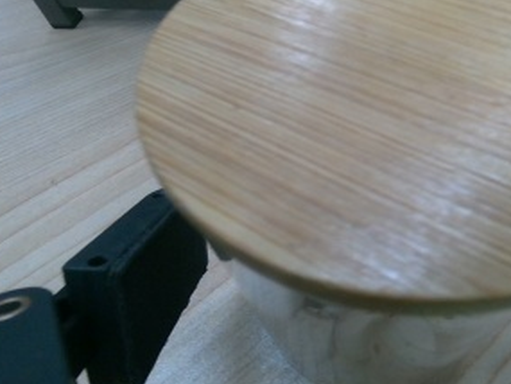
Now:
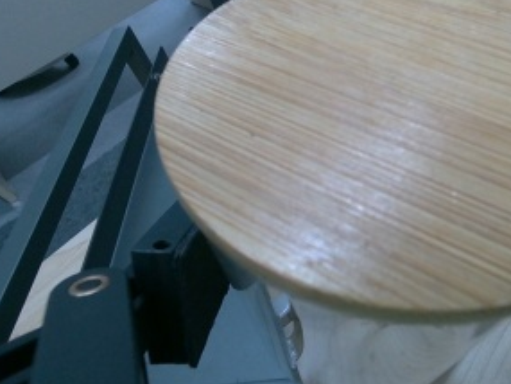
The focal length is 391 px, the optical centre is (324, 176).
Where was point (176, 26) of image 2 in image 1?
out of view
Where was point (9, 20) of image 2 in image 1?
out of view
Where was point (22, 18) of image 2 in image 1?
out of view
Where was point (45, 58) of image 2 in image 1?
out of view
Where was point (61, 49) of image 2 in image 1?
out of view
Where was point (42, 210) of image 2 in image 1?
out of view
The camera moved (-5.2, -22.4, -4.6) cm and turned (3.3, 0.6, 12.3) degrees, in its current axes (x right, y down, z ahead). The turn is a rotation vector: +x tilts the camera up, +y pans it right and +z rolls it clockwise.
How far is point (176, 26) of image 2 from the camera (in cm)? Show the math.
Match in image 1: out of view, so can't triangulate
Depth by eye: about 186.3 cm
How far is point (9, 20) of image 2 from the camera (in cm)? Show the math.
Match in image 1: out of view, so can't triangulate
Depth by eye: about 108.5 cm
